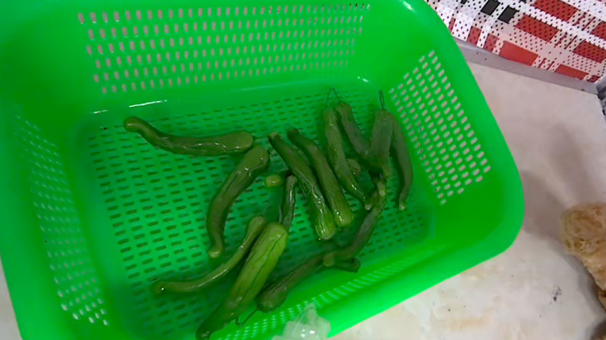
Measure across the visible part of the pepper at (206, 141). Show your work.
Physical size ≈ 9.4 cm
Edges: (133, 132), (251, 147)
Apparent size = √((251 − 133)² + (147 − 132)²) = 119 px
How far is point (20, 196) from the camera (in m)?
0.22
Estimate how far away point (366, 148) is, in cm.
41.7
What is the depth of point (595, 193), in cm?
58.5
